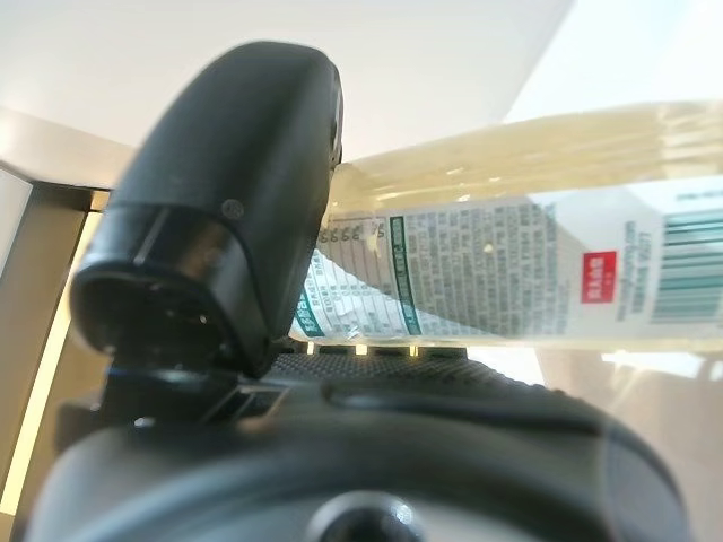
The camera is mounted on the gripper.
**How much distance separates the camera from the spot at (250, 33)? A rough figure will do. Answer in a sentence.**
It's 26 centimetres away.

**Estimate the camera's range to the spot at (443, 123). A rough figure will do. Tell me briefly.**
Around 33 centimetres.

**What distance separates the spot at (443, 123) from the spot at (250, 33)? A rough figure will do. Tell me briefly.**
approx 19 centimetres

